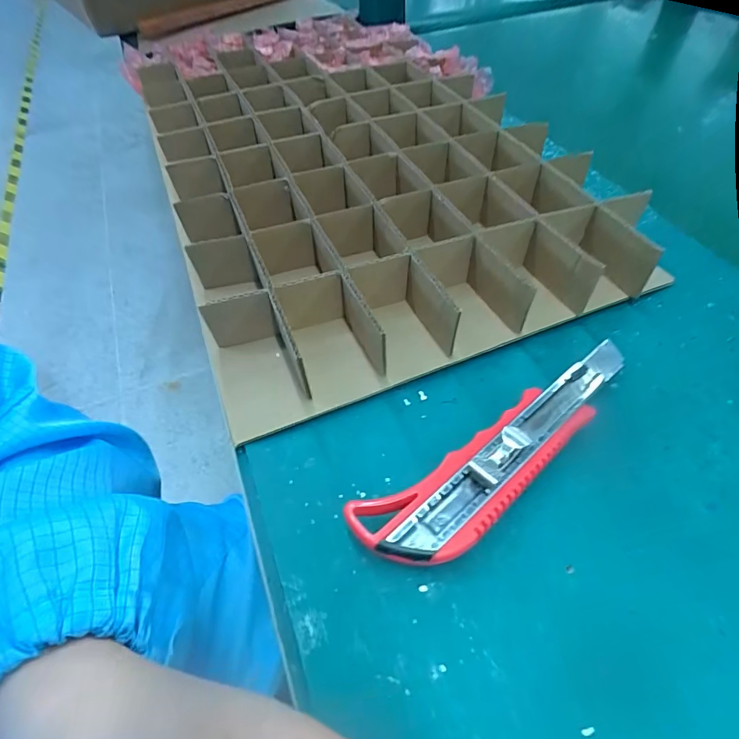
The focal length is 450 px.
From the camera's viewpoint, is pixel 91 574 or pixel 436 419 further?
pixel 436 419

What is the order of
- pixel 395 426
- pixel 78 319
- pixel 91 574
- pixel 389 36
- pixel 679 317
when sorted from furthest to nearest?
pixel 78 319
pixel 389 36
pixel 679 317
pixel 395 426
pixel 91 574

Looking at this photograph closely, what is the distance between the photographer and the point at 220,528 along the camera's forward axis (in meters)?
0.412

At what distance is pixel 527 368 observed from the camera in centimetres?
27.7

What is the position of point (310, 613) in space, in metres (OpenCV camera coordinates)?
(-0.026, 0.107, 0.198)

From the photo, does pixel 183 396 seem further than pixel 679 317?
Yes

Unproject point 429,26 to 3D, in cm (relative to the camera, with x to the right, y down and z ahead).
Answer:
(10.2, -58.7, 76.7)

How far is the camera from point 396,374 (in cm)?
26.4

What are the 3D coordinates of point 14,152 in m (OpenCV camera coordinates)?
(-1.529, -0.935, 1.932)

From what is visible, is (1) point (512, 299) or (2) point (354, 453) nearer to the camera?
(2) point (354, 453)

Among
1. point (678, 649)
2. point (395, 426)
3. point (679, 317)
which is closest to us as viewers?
point (678, 649)

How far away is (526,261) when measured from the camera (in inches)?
12.16

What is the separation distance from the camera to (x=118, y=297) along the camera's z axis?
1.385 meters

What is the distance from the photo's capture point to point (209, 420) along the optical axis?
1.134 metres

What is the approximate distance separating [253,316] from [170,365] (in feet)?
3.607

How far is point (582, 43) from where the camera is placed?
0.877 m

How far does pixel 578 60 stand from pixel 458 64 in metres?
0.617

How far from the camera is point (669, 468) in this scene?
22.9cm

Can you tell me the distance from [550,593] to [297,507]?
0.403 feet

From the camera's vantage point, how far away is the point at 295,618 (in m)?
0.197

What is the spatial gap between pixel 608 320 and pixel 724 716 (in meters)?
0.206

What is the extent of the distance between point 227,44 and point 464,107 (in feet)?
1.025

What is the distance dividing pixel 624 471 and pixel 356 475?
13.6cm
